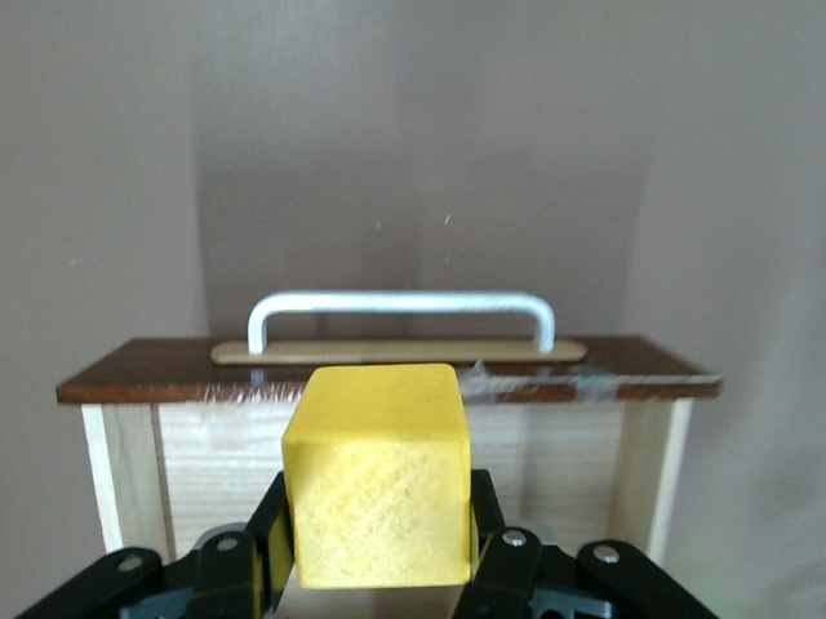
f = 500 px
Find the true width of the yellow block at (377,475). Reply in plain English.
4.9 cm, roughly.
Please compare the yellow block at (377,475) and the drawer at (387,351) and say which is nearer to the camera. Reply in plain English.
It looks like the yellow block is nearer.
